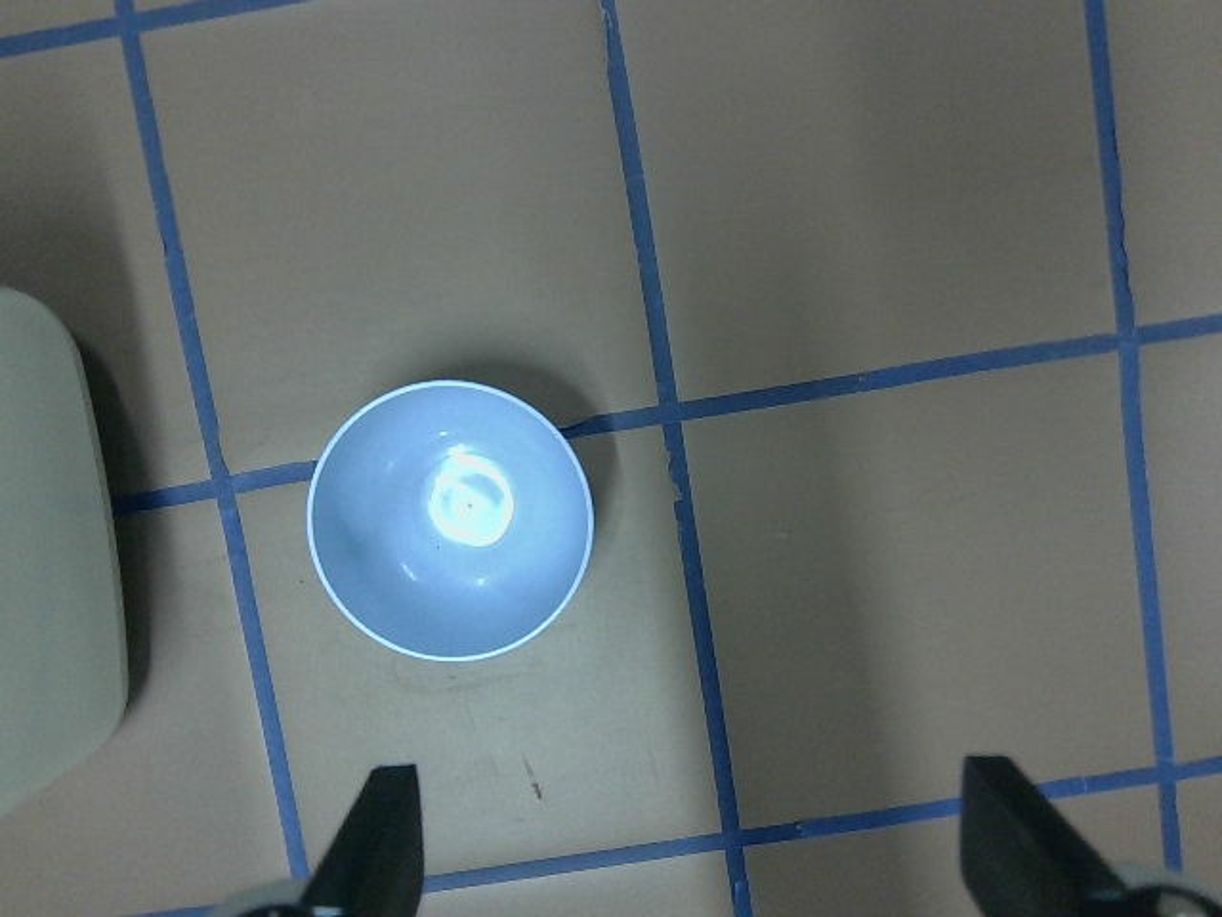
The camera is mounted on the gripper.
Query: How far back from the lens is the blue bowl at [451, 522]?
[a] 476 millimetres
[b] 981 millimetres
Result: [a] 476 millimetres
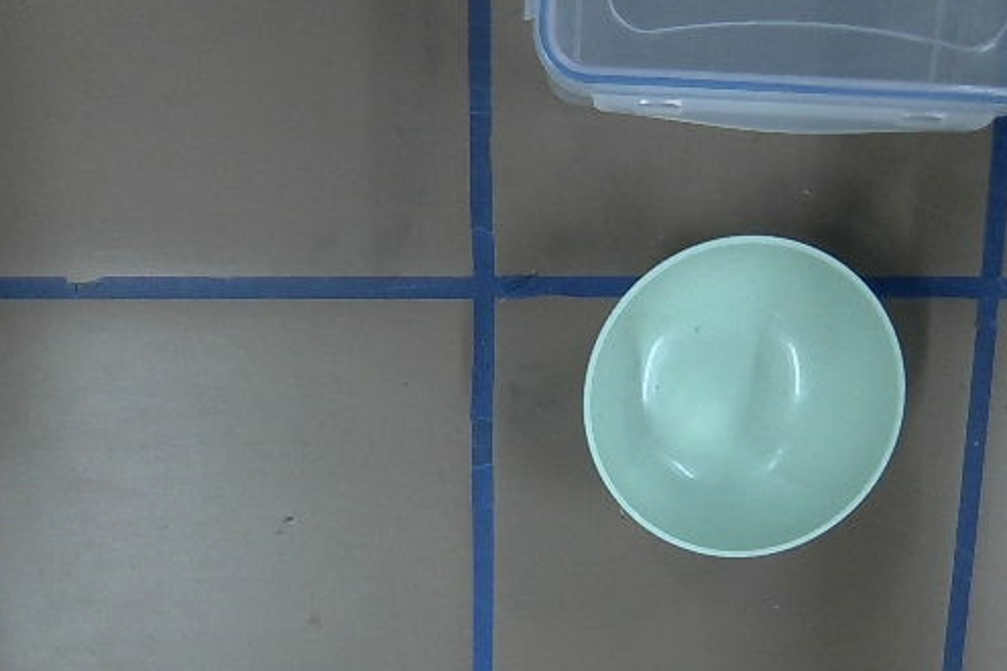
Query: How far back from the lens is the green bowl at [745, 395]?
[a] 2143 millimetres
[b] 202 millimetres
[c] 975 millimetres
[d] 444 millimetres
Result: [d] 444 millimetres
